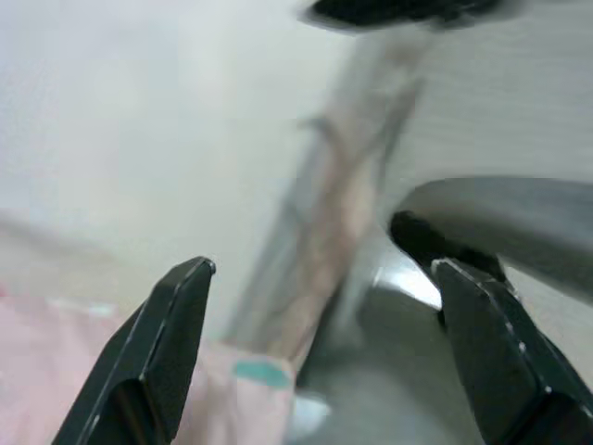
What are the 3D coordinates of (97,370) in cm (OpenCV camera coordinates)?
(-3.7, 2.7, 6.8)

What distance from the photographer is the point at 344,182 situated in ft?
1.32

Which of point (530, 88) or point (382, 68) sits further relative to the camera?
point (530, 88)

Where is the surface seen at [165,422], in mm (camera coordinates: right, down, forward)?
(-27, 40, 75)

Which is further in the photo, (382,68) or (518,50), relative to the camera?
(518,50)

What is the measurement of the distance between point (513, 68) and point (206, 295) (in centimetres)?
98.8

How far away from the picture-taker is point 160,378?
73mm

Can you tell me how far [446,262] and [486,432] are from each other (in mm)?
45

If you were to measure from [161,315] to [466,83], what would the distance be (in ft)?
3.12

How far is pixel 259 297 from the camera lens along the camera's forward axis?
1.020ft

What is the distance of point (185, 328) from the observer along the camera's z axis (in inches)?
3.45

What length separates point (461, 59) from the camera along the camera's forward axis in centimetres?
86.9

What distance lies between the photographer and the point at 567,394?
64 millimetres

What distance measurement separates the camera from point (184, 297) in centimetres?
8.8

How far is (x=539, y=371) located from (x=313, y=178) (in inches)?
11.94

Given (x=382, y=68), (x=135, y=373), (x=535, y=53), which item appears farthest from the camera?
(x=535, y=53)

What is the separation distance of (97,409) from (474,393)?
0.08 m

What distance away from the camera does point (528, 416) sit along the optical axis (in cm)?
7.0

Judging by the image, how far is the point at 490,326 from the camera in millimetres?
82

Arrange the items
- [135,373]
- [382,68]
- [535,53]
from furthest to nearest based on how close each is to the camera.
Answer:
[535,53] → [382,68] → [135,373]

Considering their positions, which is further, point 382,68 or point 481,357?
point 382,68

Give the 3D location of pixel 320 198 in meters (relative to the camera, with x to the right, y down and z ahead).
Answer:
(0.018, -0.021, 0.363)

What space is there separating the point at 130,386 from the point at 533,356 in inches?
2.94
